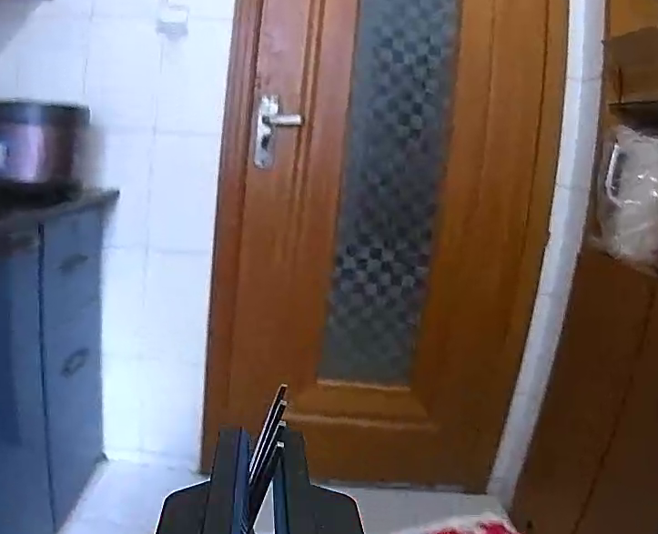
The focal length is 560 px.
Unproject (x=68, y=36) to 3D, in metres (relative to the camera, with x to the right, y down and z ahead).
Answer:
(-0.654, -0.608, 1.256)

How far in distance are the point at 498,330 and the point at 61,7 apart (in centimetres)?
145.6

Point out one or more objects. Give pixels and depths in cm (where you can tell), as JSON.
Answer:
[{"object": "wooden door", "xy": [396, 166], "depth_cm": 140.4}, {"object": "metal fork", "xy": [273, 429]}]

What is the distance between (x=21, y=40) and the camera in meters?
1.24

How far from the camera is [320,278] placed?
56.87 inches

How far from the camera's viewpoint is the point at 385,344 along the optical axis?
1.50 metres

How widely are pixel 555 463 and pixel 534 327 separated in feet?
1.28

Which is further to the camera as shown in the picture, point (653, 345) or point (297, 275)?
point (297, 275)

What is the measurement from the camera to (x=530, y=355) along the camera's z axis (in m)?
1.52

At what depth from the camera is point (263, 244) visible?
1408mm

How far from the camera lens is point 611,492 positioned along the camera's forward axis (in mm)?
1021

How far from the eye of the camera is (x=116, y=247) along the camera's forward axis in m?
1.38

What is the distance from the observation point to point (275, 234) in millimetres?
1407

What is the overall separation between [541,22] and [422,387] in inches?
41.40

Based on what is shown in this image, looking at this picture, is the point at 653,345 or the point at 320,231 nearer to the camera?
the point at 653,345

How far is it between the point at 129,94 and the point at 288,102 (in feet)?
1.32

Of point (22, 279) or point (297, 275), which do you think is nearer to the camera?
point (22, 279)

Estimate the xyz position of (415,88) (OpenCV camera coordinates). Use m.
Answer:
(0.225, -0.451, 1.368)
